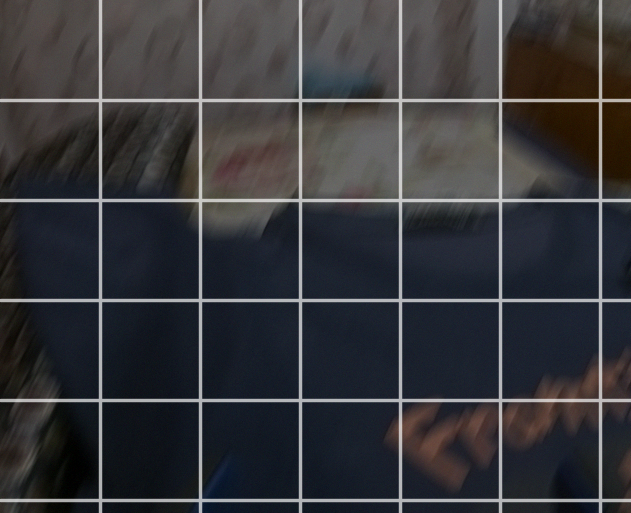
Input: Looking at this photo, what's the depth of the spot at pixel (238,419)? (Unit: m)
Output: 0.175 m
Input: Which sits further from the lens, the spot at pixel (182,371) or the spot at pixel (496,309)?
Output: the spot at pixel (496,309)
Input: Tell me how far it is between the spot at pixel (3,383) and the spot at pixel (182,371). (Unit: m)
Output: 0.074 m
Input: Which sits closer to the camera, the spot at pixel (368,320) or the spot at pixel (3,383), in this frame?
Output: the spot at pixel (3,383)
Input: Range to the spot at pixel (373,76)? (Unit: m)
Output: 2.009 m
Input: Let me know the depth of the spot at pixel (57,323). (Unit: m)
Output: 0.146 m
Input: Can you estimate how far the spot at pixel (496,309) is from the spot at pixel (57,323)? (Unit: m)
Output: 0.210 m
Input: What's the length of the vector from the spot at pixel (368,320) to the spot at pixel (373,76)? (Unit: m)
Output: 1.990 m
